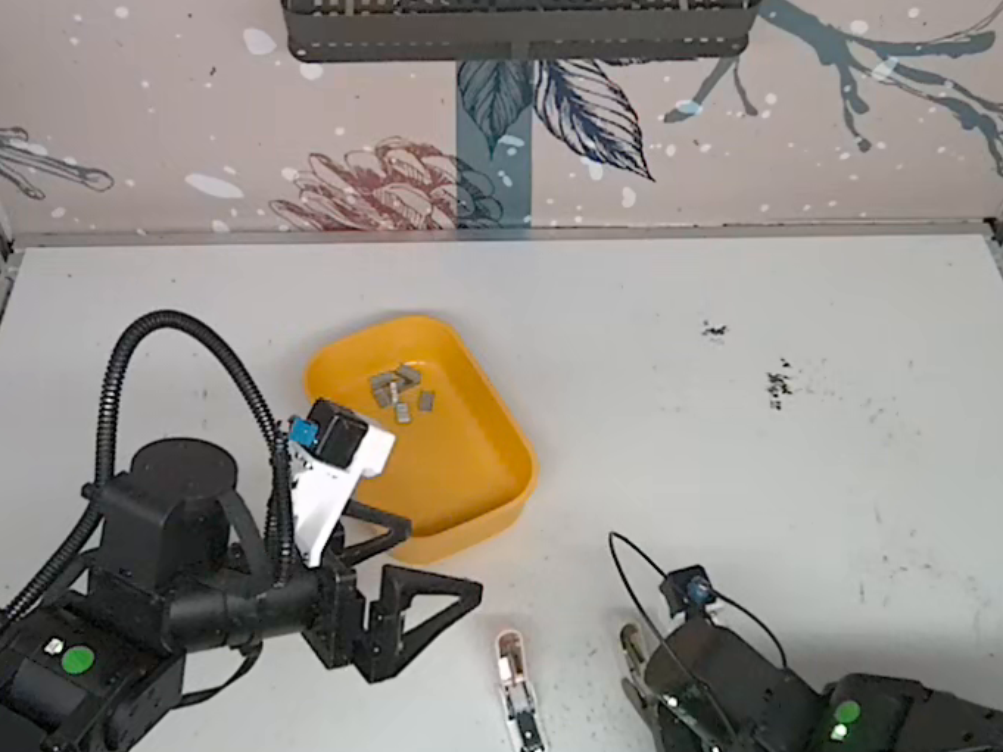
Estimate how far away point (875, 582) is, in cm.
96.3
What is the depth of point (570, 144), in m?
1.20
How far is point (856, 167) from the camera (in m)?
1.22
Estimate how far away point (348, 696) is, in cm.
91.7
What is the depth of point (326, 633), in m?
0.63
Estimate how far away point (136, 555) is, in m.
0.55
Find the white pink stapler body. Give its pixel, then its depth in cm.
(522, 707), 86.7 cm
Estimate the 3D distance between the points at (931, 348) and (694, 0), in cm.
47.1
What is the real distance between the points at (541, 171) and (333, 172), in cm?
23.7
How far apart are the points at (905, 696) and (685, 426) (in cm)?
48.4
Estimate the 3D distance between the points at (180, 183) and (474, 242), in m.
0.35
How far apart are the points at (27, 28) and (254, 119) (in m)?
0.24
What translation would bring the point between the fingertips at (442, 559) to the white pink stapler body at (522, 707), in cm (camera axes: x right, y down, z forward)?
6.3, 15.4, 16.1
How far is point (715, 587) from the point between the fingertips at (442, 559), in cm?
21.5
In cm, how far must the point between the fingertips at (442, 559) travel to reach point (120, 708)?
23.9
